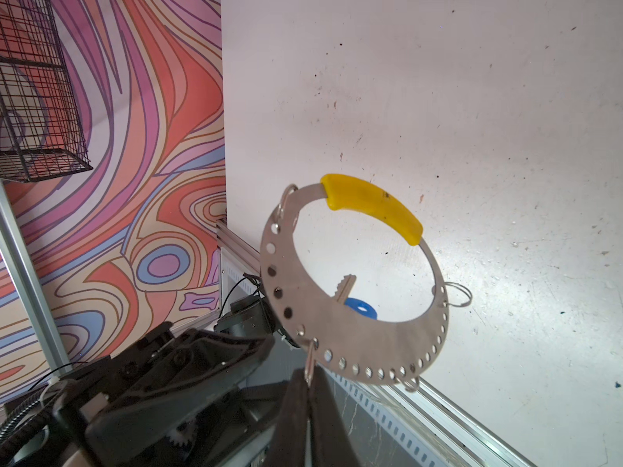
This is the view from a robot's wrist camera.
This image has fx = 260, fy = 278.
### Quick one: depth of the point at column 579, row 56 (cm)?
19.8

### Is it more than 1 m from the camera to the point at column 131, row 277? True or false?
false

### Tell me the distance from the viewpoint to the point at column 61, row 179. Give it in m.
0.452

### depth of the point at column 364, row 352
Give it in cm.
11.7

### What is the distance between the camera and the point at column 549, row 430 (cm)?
26.6

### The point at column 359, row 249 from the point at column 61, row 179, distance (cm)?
53.0

